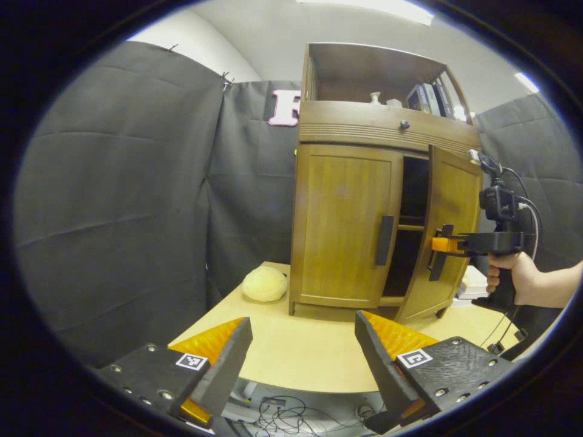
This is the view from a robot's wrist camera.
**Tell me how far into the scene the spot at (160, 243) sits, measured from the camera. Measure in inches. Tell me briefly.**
Maybe 30.8 in.

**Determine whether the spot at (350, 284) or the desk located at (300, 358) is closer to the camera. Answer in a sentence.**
The nearer one is the desk located at (300, 358).

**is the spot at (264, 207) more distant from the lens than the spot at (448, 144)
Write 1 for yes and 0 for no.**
1

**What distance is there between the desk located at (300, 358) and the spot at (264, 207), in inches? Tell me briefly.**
Around 37.0 in.

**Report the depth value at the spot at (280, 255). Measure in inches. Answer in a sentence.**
The spot at (280, 255) sits about 47.4 in away.

